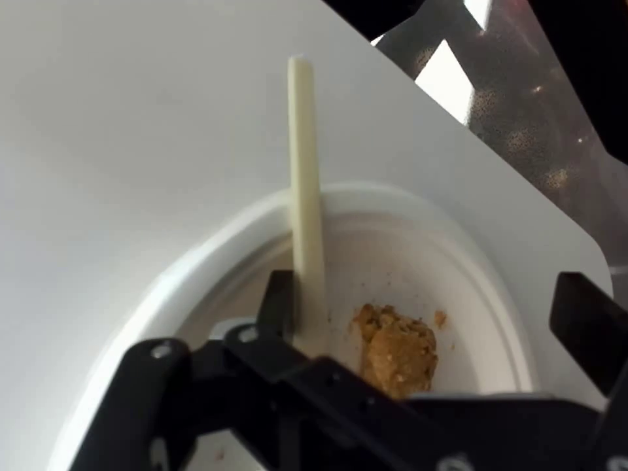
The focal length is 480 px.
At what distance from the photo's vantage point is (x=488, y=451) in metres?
0.08

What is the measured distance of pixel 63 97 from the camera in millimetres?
140

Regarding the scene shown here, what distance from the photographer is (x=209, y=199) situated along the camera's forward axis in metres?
0.16

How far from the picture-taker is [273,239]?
170 millimetres

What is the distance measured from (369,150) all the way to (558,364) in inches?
7.20

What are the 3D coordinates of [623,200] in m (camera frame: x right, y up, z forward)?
(1.541, 0.174, 2.332)

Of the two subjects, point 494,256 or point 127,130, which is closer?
point 127,130

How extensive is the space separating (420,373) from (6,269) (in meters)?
0.15

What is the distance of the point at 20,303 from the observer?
0.13 meters

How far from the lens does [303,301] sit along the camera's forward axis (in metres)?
0.16

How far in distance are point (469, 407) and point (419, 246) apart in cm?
11.8

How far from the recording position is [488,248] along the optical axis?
0.25 meters

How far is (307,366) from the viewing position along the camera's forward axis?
0.314 ft

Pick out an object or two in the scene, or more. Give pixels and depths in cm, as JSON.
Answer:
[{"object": "fork", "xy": [307, 202], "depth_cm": 16.7}]

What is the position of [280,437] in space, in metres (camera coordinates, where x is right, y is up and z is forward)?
(-0.007, -0.041, 0.098)

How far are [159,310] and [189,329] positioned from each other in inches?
0.43

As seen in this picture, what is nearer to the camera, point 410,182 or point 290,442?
point 290,442

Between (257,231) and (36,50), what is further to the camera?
(257,231)
